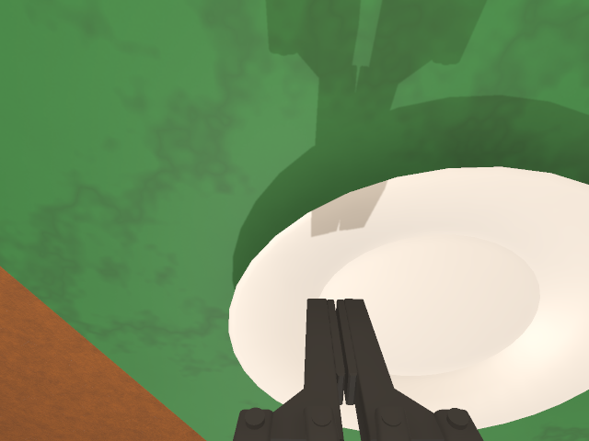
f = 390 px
Check whether the distance from the camera to the point at x=293, y=303 is below 300 mm. Return a boolean. -> True
Which of the point at x=300, y=364 and the point at x=276, y=220 is at the greater distance from the camera? -> point at x=300, y=364
The point at x=286, y=75 vs the plate near x=435, y=289: is the first one nearer the camera? Return a boolean. -> True
Which is nearer to the camera, would you say: the point at x=23, y=61 or the point at x=457, y=357? -> point at x=23, y=61
Estimate depth: the point at x=477, y=197. [mm] -> 133
Kindly provide the distance between the plate near x=435, y=289 and the point at x=300, y=364. [mm] -> 80
How far off is the point at x=457, y=357 from the point at x=477, y=197 in mm? -> 112
